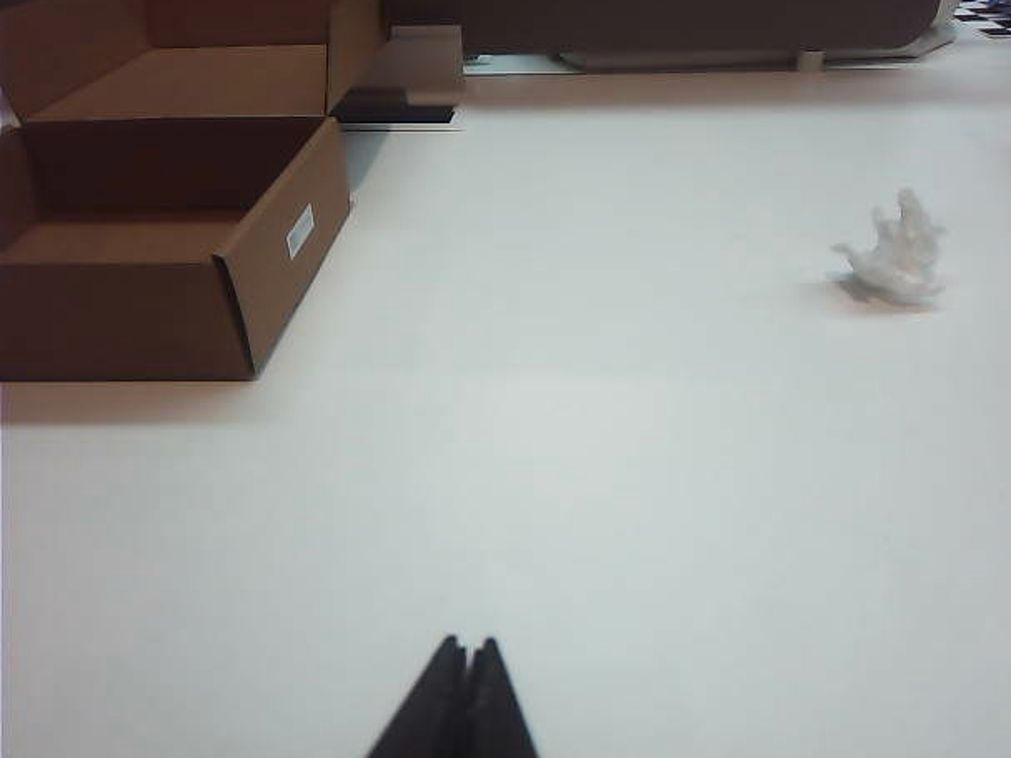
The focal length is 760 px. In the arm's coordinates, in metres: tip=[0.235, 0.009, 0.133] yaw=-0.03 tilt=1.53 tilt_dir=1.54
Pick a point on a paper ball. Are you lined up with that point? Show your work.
Paper ball: pixel (893, 257)
Spot straight below the gripper: below the image
Gap right in the image: about 0.182 m
Gap up in the image: about 0.301 m
Image right, in the arm's axes = (cos(yaw), sin(yaw)) = (cos(-0.03), sin(-0.03)) = (1.000, -0.030)
Image up, in the arm's axes = (-sin(yaw), cos(yaw)) = (0.030, 1.000)
Move = gap right * image right + gap up * image up = 0.182 * (1.000, -0.030) + 0.301 * (0.030, 1.000) = (0.191, 0.296) m
Target = tip + move = (0.235, 0.009) + (0.191, 0.296) = (0.426, 0.305) m
Length of the move = sqrt(0.191^2 + 0.296^2) = 0.352 m
Lined up (within 0.02 m)? 0.352 >= 0.02, so no
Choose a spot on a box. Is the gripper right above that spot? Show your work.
Box: pixel (169, 244)
Spot straight below the gripper: below the image
Gap right in the image: about -0.221 m
Gap up in the image: about 0.357 m
Image right, in the arm's axes = (cos(yaw), sin(yaw)) = (cos(-0.03), sin(-0.03)) = (1.000, -0.030)
Image up, in the arm's axes = (-sin(yaw), cos(yaw)) = (0.030, 1.000)
Move = gap right * image right + gap up * image up = -0.221 * (1.000, -0.030) + 0.357 * (0.030, 1.000) = (-0.210, 0.364) m
Target = tip + move = (0.235, 0.009) + (-0.210, 0.364) = (0.025, 0.373) m
Length of the move = sqrt((-0.210)^2 + 0.364^2) = 0.420 m
Lined up (within 0.02 m)? 0.420 >= 0.02, so no
